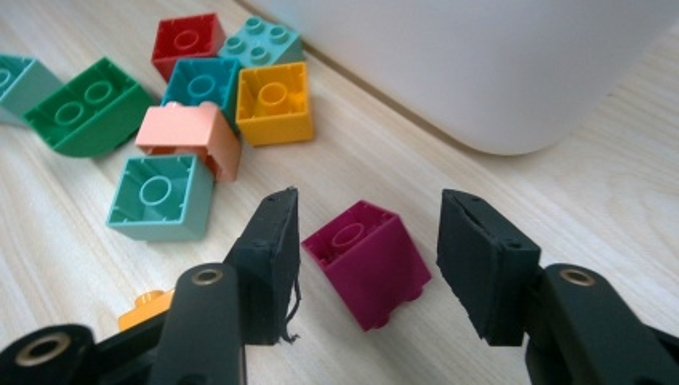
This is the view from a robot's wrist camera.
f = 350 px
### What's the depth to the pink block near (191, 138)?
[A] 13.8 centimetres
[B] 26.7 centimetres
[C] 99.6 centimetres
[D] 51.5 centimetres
A

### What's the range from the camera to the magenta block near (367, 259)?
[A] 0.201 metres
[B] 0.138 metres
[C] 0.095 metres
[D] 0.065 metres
C

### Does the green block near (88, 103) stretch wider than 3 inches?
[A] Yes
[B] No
B

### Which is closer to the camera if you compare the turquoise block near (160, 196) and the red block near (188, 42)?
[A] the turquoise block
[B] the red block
A

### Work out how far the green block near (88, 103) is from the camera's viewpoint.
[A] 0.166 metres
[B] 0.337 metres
A

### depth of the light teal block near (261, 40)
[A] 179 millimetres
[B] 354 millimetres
A

